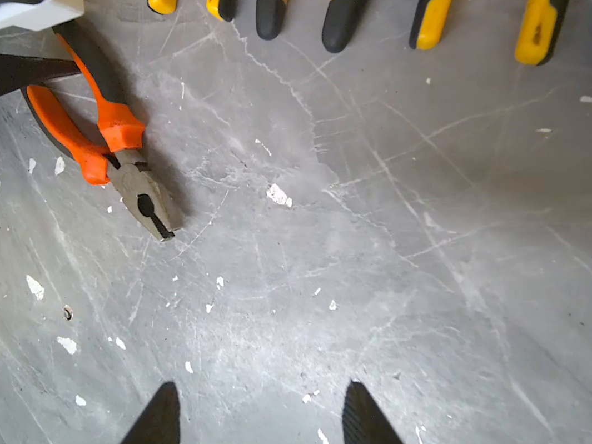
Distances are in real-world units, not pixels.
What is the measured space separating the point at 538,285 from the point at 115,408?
252 mm

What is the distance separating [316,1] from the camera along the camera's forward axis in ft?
0.594

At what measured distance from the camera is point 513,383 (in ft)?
0.575

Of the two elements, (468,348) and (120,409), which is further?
(120,409)

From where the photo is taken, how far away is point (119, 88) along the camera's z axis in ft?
0.718

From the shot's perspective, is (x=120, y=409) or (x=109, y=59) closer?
(x=109, y=59)

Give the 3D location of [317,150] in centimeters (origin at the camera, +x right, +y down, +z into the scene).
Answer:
(1.0, -3.4, 18.9)

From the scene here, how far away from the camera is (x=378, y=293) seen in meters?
0.188

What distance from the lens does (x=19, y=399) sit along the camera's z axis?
0.281 metres

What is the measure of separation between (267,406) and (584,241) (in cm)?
16.3

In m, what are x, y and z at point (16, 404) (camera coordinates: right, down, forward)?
(-0.221, 0.134, 0.283)

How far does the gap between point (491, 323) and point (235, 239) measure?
0.125m

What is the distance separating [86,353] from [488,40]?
0.952 ft

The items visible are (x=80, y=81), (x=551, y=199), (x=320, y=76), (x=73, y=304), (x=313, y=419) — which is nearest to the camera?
(x=551, y=199)

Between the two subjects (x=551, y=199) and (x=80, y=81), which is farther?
(x=80, y=81)

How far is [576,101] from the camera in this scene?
0.514 ft

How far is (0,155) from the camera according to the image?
0.264m

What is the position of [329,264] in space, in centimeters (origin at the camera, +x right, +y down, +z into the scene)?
(1.6, 1.9, 19.4)

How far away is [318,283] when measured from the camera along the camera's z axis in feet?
0.645

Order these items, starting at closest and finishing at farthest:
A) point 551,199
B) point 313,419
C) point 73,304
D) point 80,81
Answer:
point 551,199, point 313,419, point 80,81, point 73,304

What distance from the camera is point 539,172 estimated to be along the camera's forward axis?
16.3 cm

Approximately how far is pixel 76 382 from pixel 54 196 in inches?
4.89

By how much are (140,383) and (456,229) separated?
8.09 inches
